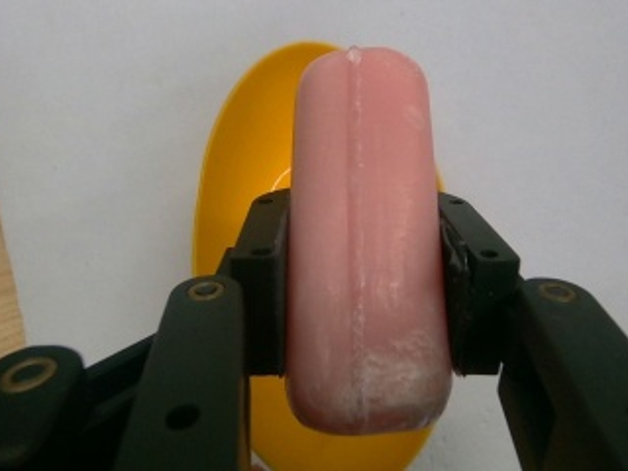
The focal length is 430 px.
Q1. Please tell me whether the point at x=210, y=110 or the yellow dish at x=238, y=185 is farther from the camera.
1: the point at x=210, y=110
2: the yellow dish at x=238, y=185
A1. 1: the point at x=210, y=110

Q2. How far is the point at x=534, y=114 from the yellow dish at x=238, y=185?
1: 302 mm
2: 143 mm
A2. 2: 143 mm

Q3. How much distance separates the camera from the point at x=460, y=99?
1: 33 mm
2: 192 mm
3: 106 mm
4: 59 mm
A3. 2: 192 mm

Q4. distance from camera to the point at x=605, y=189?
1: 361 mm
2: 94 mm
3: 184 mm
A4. 3: 184 mm

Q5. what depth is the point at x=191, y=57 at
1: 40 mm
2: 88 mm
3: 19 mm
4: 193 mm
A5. 4: 193 mm

